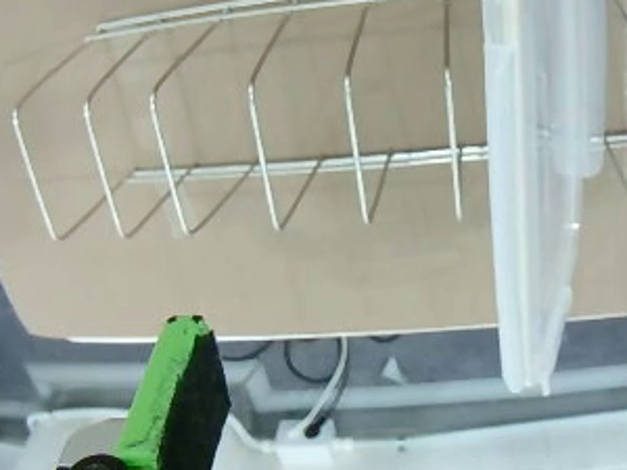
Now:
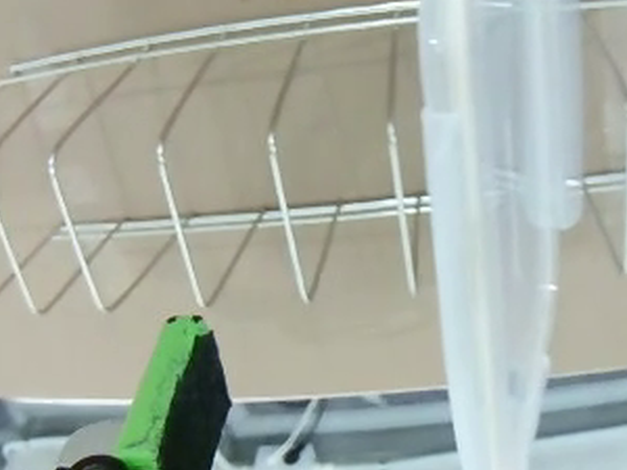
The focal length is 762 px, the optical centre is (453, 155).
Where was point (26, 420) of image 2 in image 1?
[50, 393]
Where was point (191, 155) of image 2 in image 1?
[260, 107]
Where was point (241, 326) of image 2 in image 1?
[294, 266]
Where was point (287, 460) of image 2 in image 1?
[308, 434]
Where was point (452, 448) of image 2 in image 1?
[469, 426]
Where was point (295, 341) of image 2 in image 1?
[344, 280]
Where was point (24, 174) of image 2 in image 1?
[102, 123]
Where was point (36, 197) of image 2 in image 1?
[113, 144]
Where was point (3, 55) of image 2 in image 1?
[90, 15]
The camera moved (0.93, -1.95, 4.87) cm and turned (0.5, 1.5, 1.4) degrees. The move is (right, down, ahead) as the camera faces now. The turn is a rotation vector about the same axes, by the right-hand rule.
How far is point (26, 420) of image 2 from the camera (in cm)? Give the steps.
Same point in image 1: (50, 393)
Lens distortion: too large to triangulate
Estimated depth ≈ 161.3 cm
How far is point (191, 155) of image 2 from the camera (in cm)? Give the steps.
Same point in image 1: (260, 107)
Lens distortion: too large to triangulate
Estimated depth ≈ 33.8 cm
